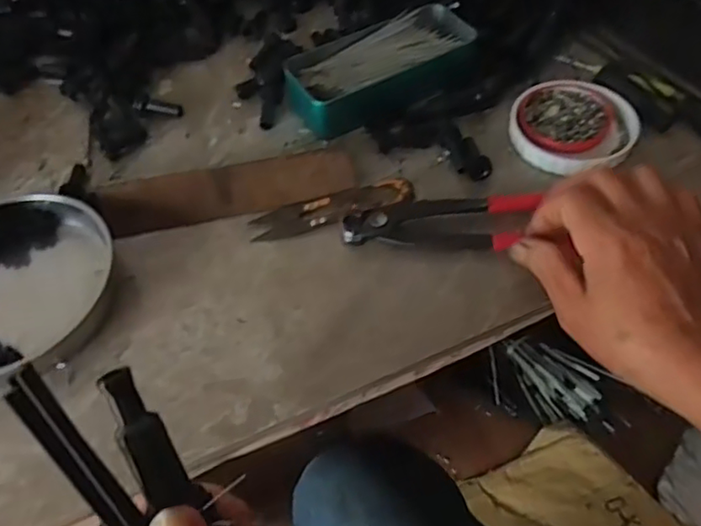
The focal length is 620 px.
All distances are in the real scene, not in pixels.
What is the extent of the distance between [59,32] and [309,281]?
407 millimetres

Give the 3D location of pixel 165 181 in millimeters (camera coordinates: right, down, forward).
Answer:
(-134, -59, 444)

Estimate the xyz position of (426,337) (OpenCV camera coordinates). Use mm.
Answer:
(46, 46, 387)

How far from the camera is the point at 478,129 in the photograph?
506 mm

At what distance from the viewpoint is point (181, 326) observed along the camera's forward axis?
39.9 centimetres

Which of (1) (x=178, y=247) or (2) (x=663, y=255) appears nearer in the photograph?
(2) (x=663, y=255)

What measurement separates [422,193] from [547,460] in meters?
0.810

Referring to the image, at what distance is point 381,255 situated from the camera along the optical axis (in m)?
0.418

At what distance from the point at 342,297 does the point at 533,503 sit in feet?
2.752

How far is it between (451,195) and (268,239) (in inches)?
5.38

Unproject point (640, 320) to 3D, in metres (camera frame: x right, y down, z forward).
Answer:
(0.146, 0.029, 0.322)

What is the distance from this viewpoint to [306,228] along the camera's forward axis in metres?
0.437

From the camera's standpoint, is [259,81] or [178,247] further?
[259,81]

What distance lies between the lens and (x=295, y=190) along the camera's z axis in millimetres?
455

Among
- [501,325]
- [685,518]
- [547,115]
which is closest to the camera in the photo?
[501,325]

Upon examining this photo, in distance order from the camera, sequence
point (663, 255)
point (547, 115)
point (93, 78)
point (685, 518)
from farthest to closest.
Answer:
point (685, 518) > point (93, 78) > point (547, 115) > point (663, 255)

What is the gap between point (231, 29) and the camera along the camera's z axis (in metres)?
0.590

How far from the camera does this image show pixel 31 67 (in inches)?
22.66

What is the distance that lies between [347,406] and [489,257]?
0.443 feet

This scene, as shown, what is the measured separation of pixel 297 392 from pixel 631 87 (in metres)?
0.354

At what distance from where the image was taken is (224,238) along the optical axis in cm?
43.8

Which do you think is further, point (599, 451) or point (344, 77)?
point (599, 451)

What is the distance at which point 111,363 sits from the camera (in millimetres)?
383
